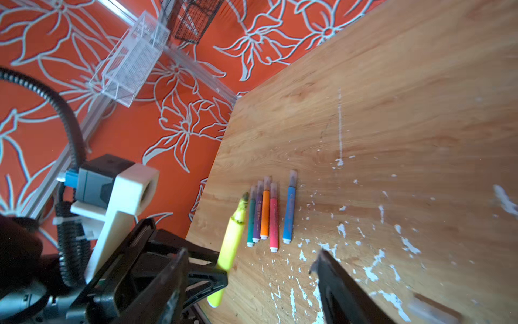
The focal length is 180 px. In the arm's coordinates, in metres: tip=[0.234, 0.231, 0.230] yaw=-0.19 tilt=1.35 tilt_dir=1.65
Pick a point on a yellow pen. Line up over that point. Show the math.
Yellow pen: pixel (236, 222)
Going straight down, the gripper lands at: (401, 300)
Offset right in the picture ≈ -0.046 m
Offset up in the picture ≈ 0.043 m
Picture right, in the arm's axes = (cos(yaw), sin(yaw)) = (cos(-0.19), sin(-0.19)) = (0.982, -0.189)
Picture up, in the arm's axes = (-sin(yaw), cos(yaw)) = (0.189, 0.982)
Move = offset right × picture right + offset up × picture up = -0.046 × (0.982, -0.189) + 0.043 × (0.189, 0.982) = (-0.037, 0.051) m
Target = tip + move = (0.234, 0.231) + (-0.037, 0.051) = (0.197, 0.282) m
Distance to move = √((-0.037)² + 0.051²) = 0.063 m
Lined up to begin with (within 0.02 m)? 0.063 ≥ 0.02, so no
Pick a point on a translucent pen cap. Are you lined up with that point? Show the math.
Translucent pen cap: pixel (292, 172)
Going straight down, the gripper lands at: (401, 300)
Offset right in the picture ≈ -0.095 m
Offset up in the picture ≈ 0.214 m
Picture right, in the arm's axes = (cos(yaw), sin(yaw)) = (cos(-0.19), sin(-0.19)) = (0.982, -0.189)
Picture up, in the arm's axes = (-sin(yaw), cos(yaw)) = (0.189, 0.982)
Move = offset right × picture right + offset up × picture up = -0.095 × (0.982, -0.189) + 0.214 × (0.189, 0.982) = (-0.053, 0.228) m
Target = tip + move = (0.234, 0.231) + (-0.053, 0.228) = (0.181, 0.459) m
Distance to move = √((-0.053)² + 0.228²) = 0.234 m
Lined up (within 0.02 m)? 0.234 ≥ 0.02, so no
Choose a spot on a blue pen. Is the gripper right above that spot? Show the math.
Blue pen: pixel (290, 200)
Going straight down, the gripper lands at: (401, 300)
Offset right in the picture ≈ -0.111 m
Offset up in the picture ≈ 0.158 m
Picture right, in the arm's axes = (cos(yaw), sin(yaw)) = (cos(-0.19), sin(-0.19)) = (0.982, -0.189)
Picture up, in the arm's axes = (-sin(yaw), cos(yaw)) = (0.189, 0.982)
Move = offset right × picture right + offset up × picture up = -0.111 × (0.982, -0.189) + 0.158 × (0.189, 0.982) = (-0.079, 0.176) m
Target = tip + move = (0.234, 0.231) + (-0.079, 0.176) = (0.155, 0.407) m
Distance to move = √((-0.079)² + 0.176²) = 0.193 m
Lined up (within 0.02 m)? 0.193 ≥ 0.02, so no
